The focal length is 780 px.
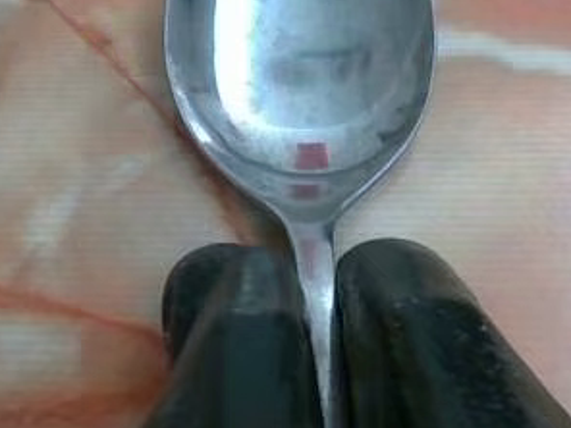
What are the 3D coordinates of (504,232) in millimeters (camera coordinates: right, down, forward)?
(31, 3, 114)

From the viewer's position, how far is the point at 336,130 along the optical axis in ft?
0.423

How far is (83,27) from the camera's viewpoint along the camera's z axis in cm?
13.5

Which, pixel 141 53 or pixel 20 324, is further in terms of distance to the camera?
pixel 141 53

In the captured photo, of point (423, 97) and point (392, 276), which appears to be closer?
point (392, 276)

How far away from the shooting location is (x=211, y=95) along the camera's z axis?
0.429 ft

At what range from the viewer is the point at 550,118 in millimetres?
126

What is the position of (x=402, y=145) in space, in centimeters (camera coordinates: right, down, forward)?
(1.8, -1.0, 12.5)

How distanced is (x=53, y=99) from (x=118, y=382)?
0.051 meters

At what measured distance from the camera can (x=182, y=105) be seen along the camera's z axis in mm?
127

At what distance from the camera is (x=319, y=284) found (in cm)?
11.5

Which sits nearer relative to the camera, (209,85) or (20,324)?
(20,324)

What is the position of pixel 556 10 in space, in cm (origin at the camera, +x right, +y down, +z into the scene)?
(4.5, -3.4, 13.8)

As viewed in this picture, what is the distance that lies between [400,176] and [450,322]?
0.039m

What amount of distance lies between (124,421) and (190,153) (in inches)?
1.72

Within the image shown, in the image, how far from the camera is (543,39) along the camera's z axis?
134 millimetres

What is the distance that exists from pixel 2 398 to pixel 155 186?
0.038 metres

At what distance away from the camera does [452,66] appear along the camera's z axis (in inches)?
5.16

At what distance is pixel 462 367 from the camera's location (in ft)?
0.260

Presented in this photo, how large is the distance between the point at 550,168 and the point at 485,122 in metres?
0.012

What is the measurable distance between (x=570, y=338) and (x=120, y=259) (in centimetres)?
6.2
